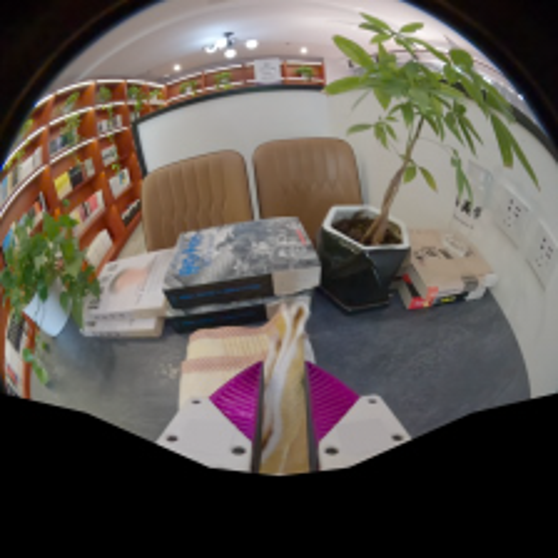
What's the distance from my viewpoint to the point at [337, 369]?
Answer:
approx. 24.8 cm
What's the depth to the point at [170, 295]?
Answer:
approx. 25.8 cm
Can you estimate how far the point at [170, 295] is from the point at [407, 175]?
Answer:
approx. 37.4 cm
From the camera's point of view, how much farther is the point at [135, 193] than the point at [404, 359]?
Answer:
approx. 216.7 cm
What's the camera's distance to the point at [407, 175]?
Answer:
approx. 25.6 cm
